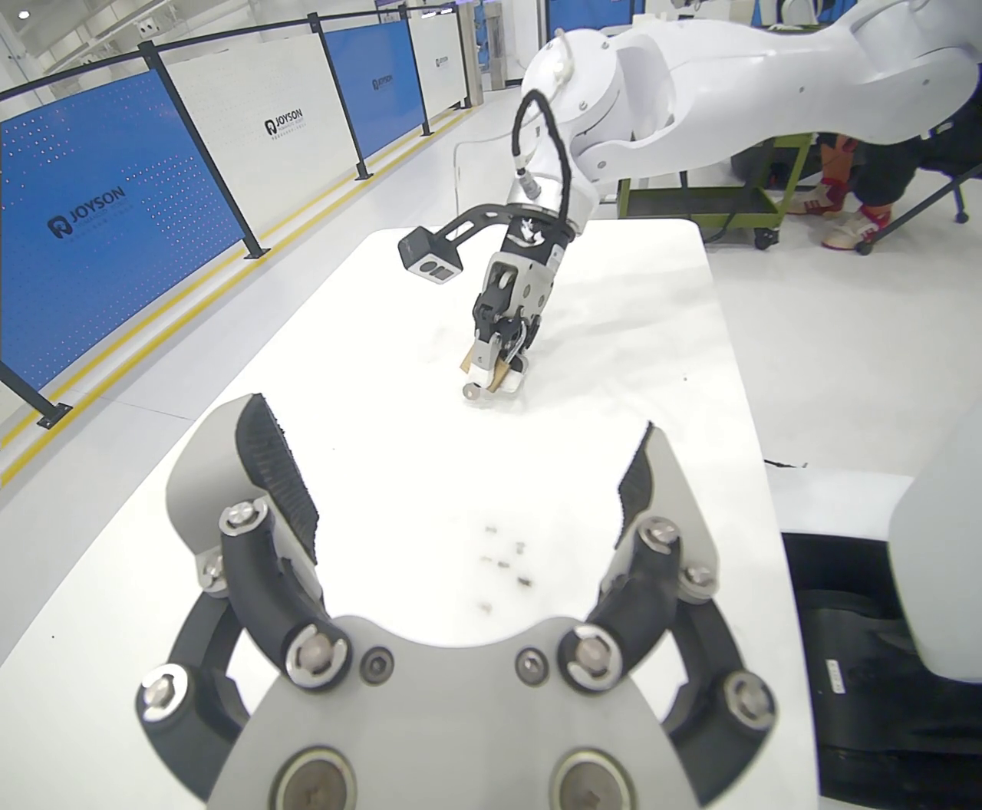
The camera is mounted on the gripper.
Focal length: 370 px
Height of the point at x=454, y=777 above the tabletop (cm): 21.6
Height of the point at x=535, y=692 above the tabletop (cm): 21.1
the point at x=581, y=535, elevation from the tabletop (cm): 0.0
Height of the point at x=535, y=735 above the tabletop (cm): 21.2
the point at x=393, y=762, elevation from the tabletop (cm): 21.6
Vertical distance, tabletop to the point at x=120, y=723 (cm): 0.0
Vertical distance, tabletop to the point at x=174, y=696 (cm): 21.2
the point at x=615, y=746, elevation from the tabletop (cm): 21.1
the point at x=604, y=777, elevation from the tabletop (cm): 21.2
